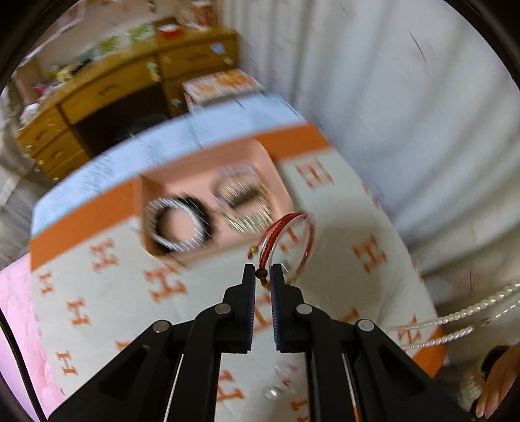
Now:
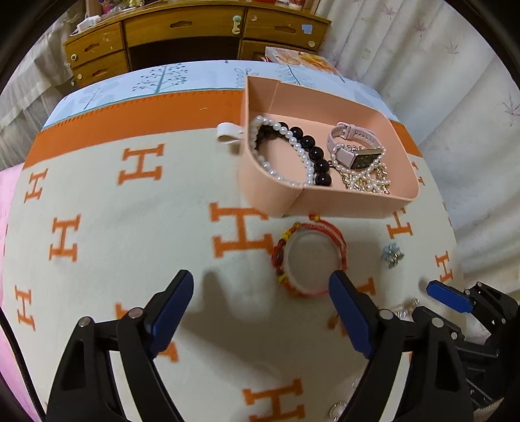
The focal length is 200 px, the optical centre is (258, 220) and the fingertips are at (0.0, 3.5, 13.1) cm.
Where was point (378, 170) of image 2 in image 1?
[259, 199]
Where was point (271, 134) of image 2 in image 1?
[169, 208]
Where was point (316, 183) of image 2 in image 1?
[203, 238]
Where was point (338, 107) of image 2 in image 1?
[218, 156]
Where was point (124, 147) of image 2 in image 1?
[89, 245]
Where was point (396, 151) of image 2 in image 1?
[270, 174]
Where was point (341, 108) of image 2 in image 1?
[221, 156]
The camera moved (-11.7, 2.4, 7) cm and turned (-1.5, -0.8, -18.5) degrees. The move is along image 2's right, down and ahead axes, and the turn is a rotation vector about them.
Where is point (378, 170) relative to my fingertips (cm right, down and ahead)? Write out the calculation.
Match in image 1: (259, 199)
Lens distortion: too large to triangulate
Estimated depth ≈ 18.8 cm
Right of the camera ≈ 13.3 cm
Down from the camera ≈ -5.5 cm
From the fingertips = (right, down, depth) − fingertips = (13.3, -5.5, 18.8) − (0.0, 3.5, 13.1) = (13.3, -9.0, 5.7) cm
Would the fingertips close on that exact spot? no
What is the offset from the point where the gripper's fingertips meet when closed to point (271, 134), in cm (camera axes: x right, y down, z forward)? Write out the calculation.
Match in image 1: (169, 208)
Lens distortion: too large to triangulate
Estimated depth ≈ 18.6 cm
Right of the camera ≈ 1.2 cm
Down from the camera ≈ -8.5 cm
From the fingertips = (right, down, depth) − fingertips = (1.2, -8.5, 18.6) − (0.0, 3.5, 13.1) = (1.2, -12.0, 5.5) cm
Would the fingertips close on that exact spot? no
